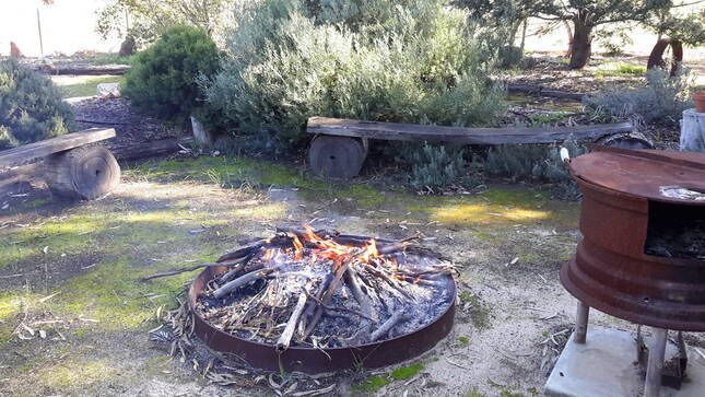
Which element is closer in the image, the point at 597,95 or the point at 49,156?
the point at 49,156

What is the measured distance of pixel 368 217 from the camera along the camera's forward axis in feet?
17.9

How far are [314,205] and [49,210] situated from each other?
247cm

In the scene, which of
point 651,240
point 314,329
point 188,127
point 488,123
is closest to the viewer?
point 651,240

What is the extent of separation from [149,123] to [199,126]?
114 cm

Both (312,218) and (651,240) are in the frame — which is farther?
(312,218)

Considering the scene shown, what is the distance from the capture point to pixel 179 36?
834 centimetres

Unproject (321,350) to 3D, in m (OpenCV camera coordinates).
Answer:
(-0.15, 0.75, 3.00)

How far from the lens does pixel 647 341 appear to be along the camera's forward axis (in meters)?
3.18

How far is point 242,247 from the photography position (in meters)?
4.11

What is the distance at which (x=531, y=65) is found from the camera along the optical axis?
1402 centimetres

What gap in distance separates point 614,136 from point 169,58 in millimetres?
5693

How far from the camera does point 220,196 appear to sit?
611 cm

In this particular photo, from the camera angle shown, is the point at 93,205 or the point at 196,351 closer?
the point at 196,351

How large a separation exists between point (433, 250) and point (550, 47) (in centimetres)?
1766

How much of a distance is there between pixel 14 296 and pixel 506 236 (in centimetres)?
361

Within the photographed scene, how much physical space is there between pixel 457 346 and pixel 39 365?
2.24 m

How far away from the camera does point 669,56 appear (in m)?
12.8

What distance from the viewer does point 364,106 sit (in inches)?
273

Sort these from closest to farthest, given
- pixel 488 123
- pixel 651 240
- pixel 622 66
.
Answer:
pixel 651 240 → pixel 488 123 → pixel 622 66

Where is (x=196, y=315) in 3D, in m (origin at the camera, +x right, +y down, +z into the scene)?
(-0.87, 0.65, 3.37)

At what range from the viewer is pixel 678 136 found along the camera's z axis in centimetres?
739

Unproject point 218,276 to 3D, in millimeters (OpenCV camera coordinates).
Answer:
(-860, 497, 3896)
